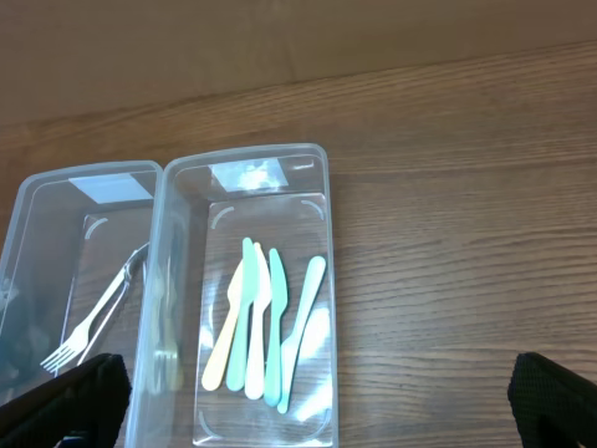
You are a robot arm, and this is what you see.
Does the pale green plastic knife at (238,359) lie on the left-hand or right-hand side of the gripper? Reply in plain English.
From what I can see, left.
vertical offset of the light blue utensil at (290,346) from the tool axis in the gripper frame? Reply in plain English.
The TCP, moving up or down in the end effector's frame to center on the light blue utensil at (290,346), needs to go 239 millimetres down.
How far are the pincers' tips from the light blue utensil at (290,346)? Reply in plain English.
I'd put it at 367 millimetres.
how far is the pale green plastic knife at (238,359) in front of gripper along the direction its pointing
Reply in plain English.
276 millimetres or so.
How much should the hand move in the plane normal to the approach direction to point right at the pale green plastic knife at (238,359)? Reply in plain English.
Go 87 millimetres to the left and 257 millimetres down.
